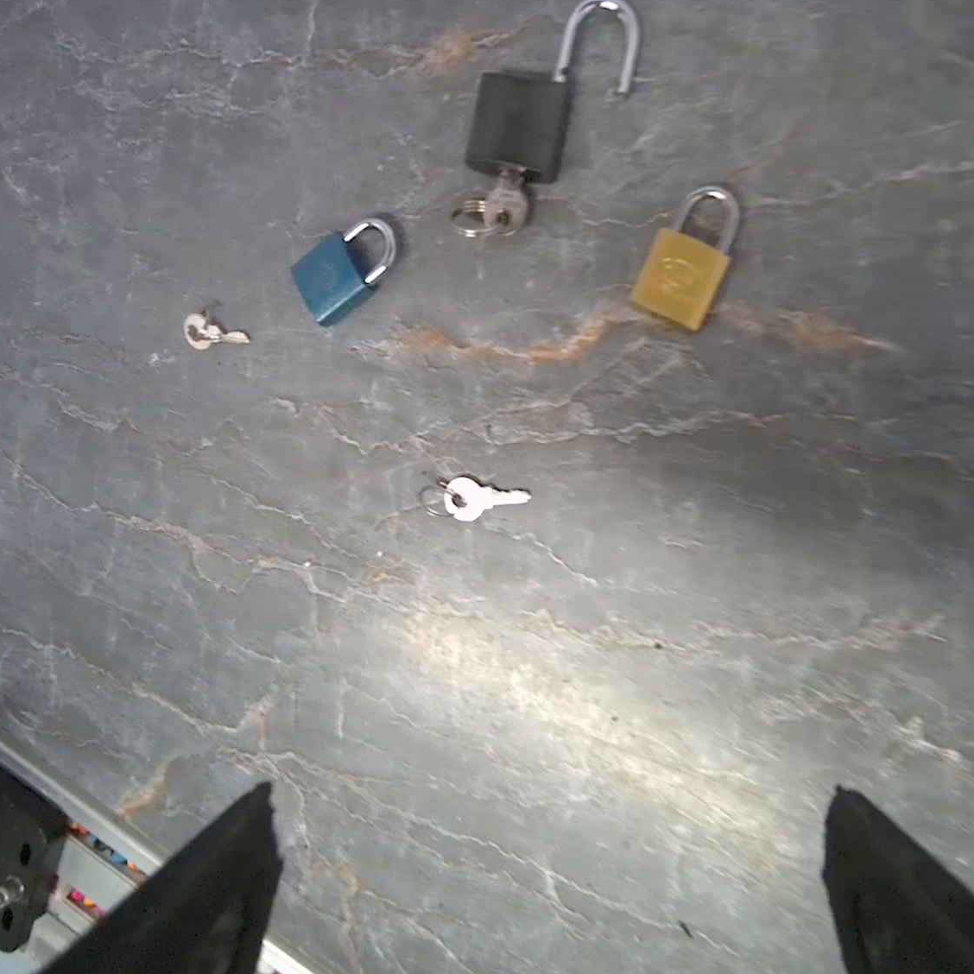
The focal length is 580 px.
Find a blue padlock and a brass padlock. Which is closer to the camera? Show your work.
Blue padlock: pixel (330, 280), depth ≈ 22.0 cm
Brass padlock: pixel (681, 276), depth ≈ 18.9 cm
Compare the depths: 18.9 < 22.0
Closer: brass padlock
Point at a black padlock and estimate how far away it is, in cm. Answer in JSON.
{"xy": [520, 117], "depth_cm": 20.1}
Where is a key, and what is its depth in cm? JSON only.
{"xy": [468, 499], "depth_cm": 22.0}
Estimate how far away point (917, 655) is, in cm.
18.6
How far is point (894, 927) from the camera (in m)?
0.072
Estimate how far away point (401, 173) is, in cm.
22.3
